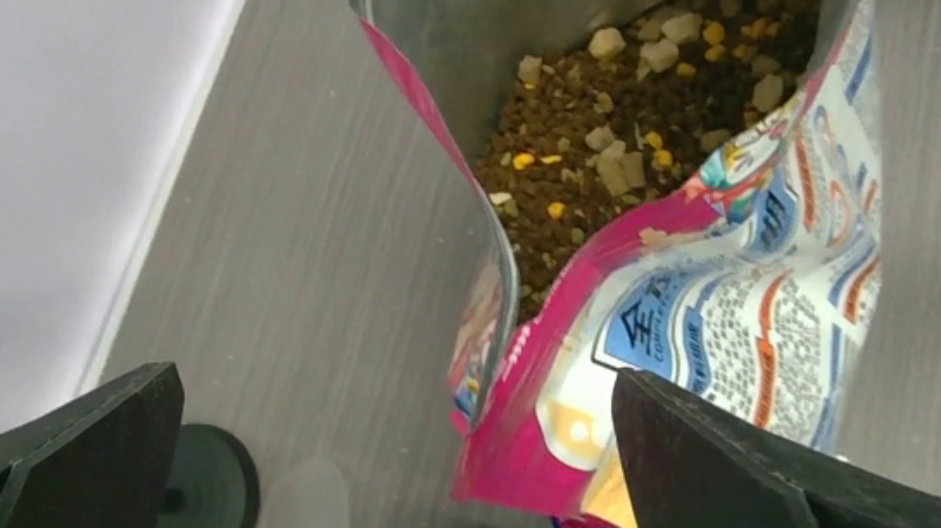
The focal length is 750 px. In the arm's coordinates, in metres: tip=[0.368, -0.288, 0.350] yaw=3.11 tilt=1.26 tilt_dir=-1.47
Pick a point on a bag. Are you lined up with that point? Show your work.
Bag: at (715, 294)
Going straight down, the gripper lands at: (602, 506)
Error right in the picture: about 0.067 m
Error up in the picture: about 0.049 m
Picture right, in the arm's axes = (cos(yaw), sin(yaw)) = (cos(3.11), sin(3.11)) = (-1.000, 0.032)
Picture up, in the arm's axes = (-sin(yaw), cos(yaw)) = (-0.032, -1.000)
Move = error right * picture right + error up * picture up = 0.067 * (-1.000, 0.032) + 0.049 * (-0.032, -1.000) = (-0.069, -0.047) m
Target = tip + move = (0.368, -0.288) + (-0.069, -0.047) = (0.299, -0.335) m
Length of the move = sqrt((-0.069)^2 + (-0.047)^2) = 0.083 m
Lined up (within 0.02 m)? 0.083 >= 0.02, so no
